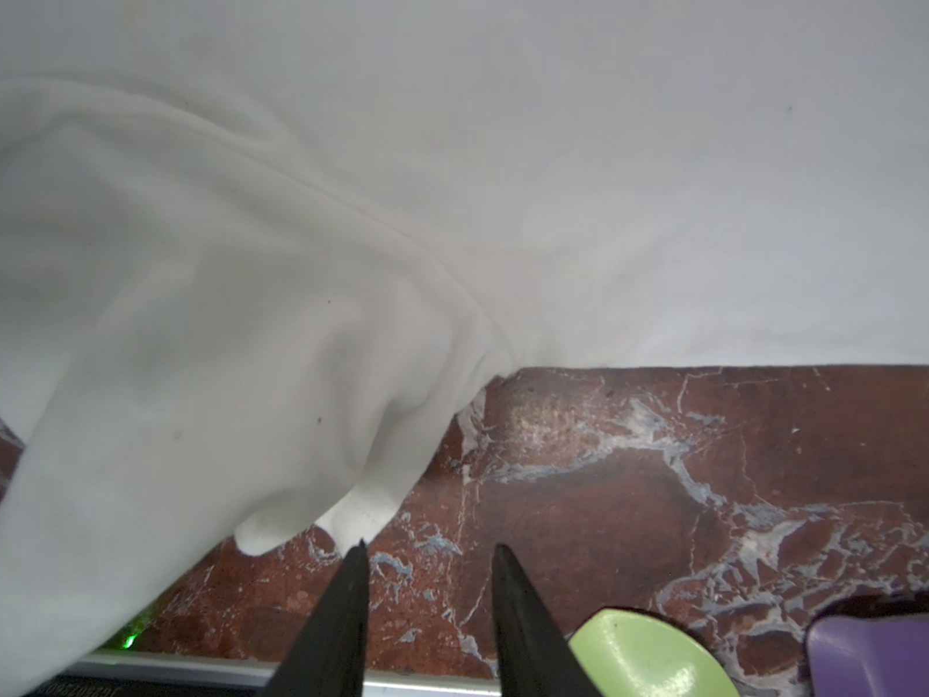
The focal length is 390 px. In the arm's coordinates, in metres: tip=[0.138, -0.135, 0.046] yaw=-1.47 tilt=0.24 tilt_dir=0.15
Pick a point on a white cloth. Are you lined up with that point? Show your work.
White cloth: at (451, 141)
Where the gripper would land: (425, 475)
Error right in the image ≈ 0.008 m
Error up in the image ≈ 0.100 m
Image right, in the arm's axes = (cos(yaw), sin(yaw)) = (cos(-1.47), sin(-1.47)) = (0.101, -0.995)
Image up, in the arm's axes = (-sin(yaw), cos(yaw)) = (0.995, 0.101)
Move = error right × image right + error up × image up = 0.008 × (0.101, -0.995) + 0.100 × (0.995, 0.101) = (0.100, 0.002) m
Target = tip + move = (0.138, -0.135) + (0.100, 0.002) = (0.238, -0.133) m
Distance to move = √(0.100² + 0.002²) = 0.100 m
Lined up (within 0.02 m)? 0.100 ≥ 0.02, so no
